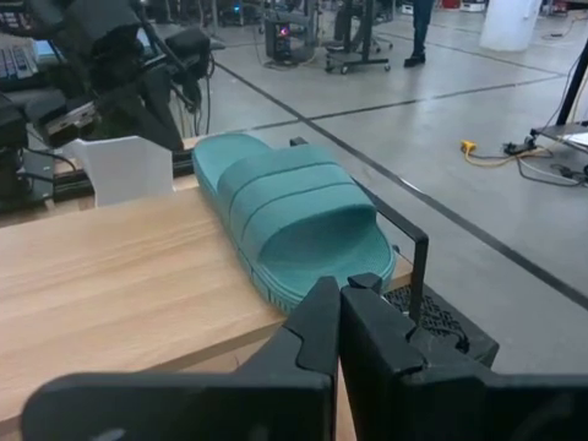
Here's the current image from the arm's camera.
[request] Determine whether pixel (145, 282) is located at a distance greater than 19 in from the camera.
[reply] No
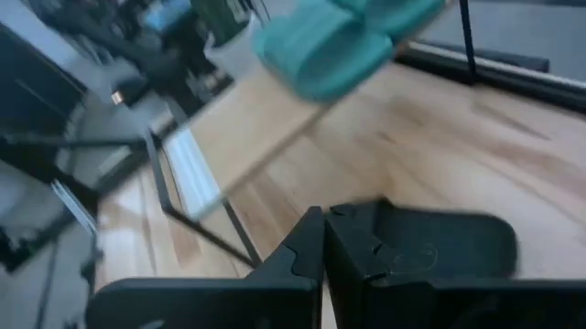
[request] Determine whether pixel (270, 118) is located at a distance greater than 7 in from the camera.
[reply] Yes
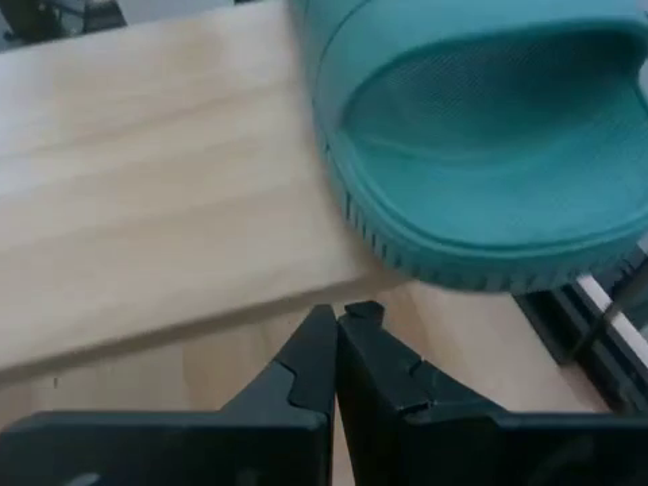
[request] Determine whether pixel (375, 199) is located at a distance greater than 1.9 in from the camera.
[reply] Yes
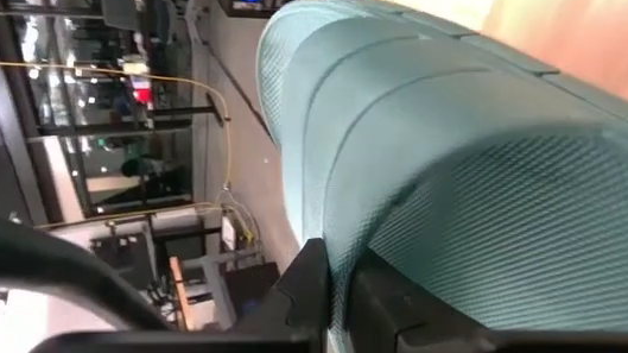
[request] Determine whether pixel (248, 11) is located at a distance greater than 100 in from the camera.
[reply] No
